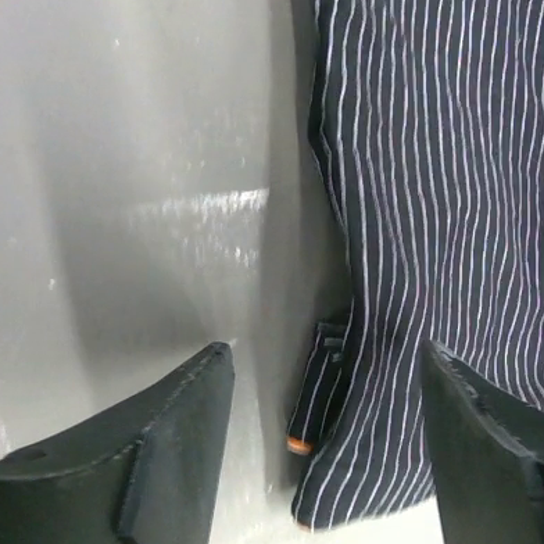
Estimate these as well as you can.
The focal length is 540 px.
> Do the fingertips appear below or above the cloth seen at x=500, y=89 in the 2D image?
Below
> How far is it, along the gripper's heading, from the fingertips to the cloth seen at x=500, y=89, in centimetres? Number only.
8.7
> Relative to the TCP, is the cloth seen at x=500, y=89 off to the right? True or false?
True
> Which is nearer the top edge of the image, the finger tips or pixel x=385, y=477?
The finger tips
